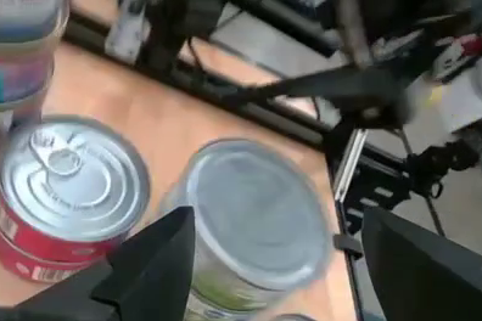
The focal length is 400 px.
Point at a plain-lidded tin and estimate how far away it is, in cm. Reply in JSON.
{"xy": [73, 184], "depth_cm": 22.8}
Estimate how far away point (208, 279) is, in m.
0.179
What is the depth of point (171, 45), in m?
0.620
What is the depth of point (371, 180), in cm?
85.3
